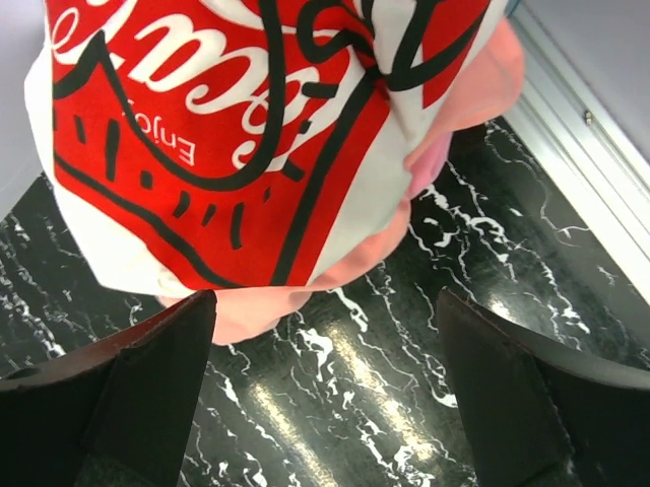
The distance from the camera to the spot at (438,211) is 0.35 meters.
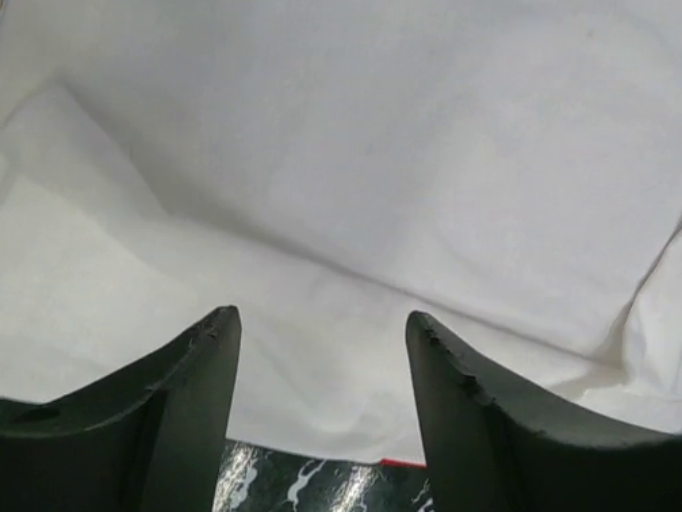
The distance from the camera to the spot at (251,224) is 0.22 meters.
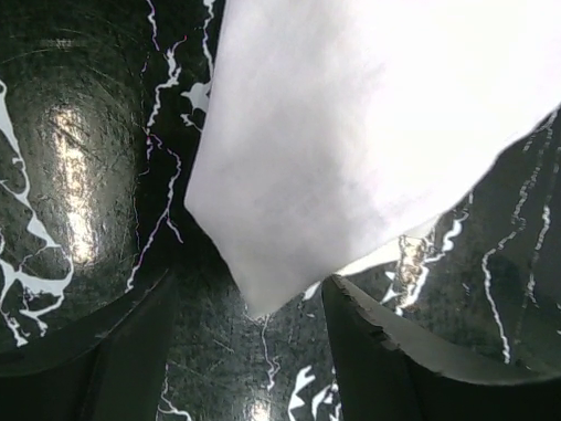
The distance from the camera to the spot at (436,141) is 0.14 meters.
